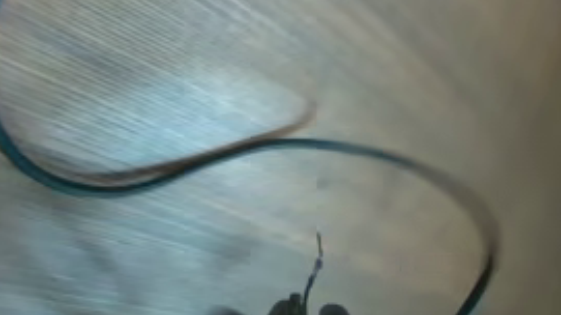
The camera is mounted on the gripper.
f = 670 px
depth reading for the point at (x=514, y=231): 26.1 in
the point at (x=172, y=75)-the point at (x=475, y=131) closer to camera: The point at (x=172, y=75)
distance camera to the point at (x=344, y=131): 16.8 in
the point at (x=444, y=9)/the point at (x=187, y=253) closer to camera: The point at (x=187, y=253)
